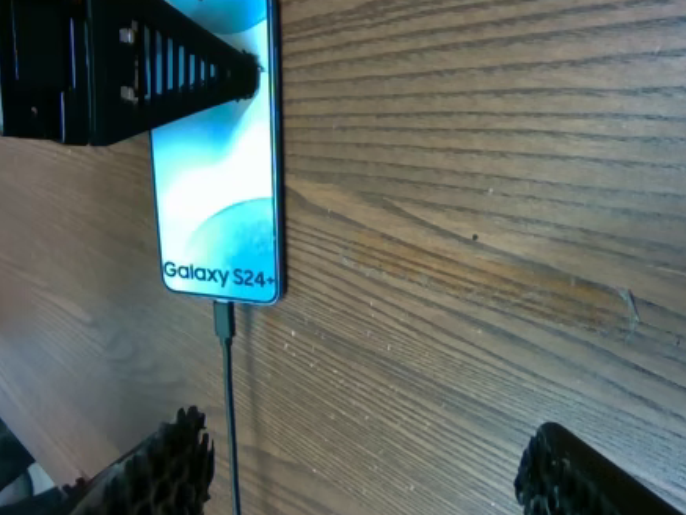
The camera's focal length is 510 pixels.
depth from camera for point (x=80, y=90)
roughly 0.189 meters
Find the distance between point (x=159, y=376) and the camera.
roughly 0.387 meters
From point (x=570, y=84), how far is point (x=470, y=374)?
roughly 0.118 meters
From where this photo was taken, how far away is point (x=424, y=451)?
roughly 0.234 meters
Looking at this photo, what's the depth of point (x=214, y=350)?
roughly 0.333 meters
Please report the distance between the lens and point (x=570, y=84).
roughly 0.166 meters
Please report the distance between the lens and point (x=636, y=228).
roughly 0.159 meters
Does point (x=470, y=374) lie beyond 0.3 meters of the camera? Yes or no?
no
